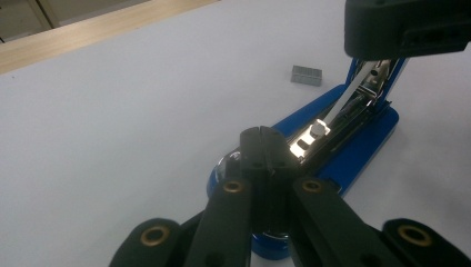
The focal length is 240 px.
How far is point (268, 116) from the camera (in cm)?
17.3
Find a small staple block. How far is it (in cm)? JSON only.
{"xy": [304, 75], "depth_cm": 19.3}
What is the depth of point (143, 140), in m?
0.154
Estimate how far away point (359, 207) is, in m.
0.131
